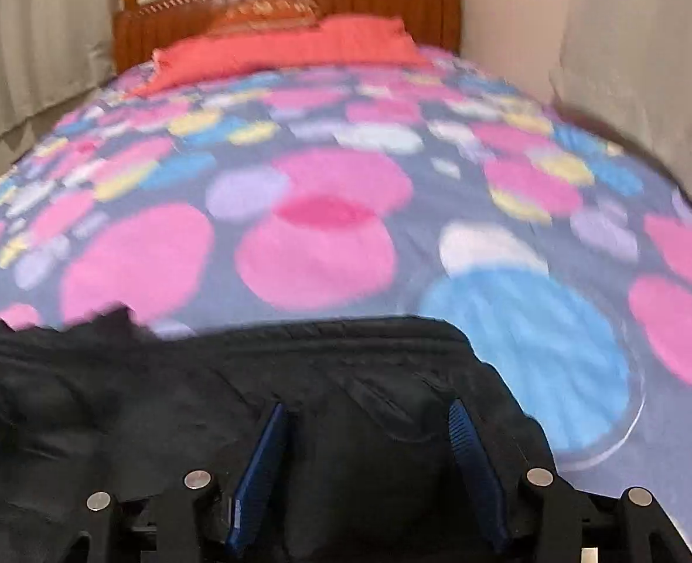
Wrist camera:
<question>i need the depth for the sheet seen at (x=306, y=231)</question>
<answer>roughly 11.4 inches</answer>
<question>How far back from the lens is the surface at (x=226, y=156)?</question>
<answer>roughly 16.5 inches</answer>
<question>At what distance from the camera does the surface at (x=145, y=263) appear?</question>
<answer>roughly 10.8 inches</answer>
